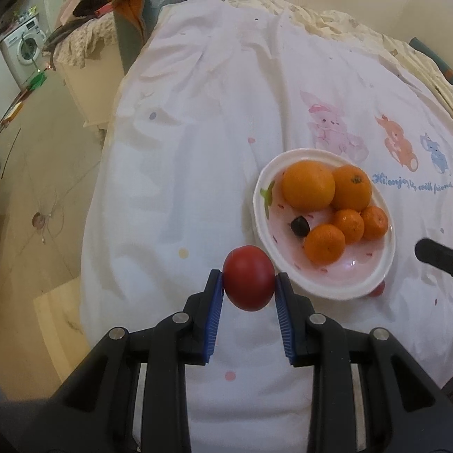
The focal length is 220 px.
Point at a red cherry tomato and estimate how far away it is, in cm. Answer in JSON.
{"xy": [249, 277], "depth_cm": 11.3}
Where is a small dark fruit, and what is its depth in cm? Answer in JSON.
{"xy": [299, 225], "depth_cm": 23.3}
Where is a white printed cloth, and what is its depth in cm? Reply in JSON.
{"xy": [226, 89], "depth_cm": 29.2}
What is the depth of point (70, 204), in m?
0.678
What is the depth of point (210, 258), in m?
0.203
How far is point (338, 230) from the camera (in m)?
0.215
